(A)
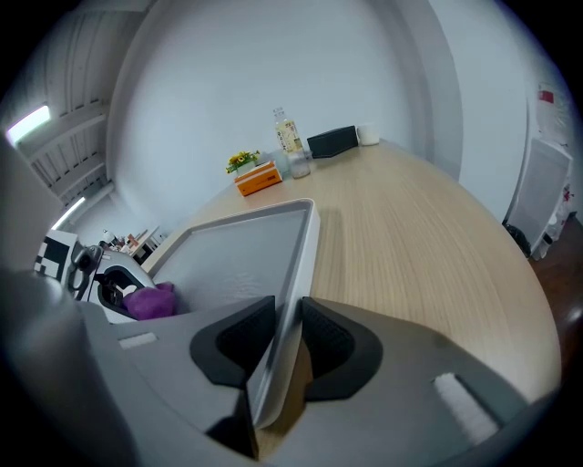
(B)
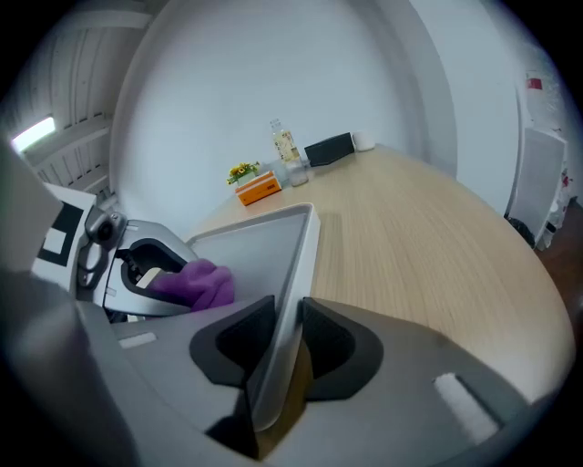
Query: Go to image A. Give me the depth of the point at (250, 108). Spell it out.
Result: sixty-five centimetres
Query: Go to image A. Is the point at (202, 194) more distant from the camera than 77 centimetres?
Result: yes
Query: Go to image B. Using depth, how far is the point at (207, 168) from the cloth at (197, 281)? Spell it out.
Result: one hundred twenty-two centimetres
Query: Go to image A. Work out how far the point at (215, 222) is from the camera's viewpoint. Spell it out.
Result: thirty centimetres
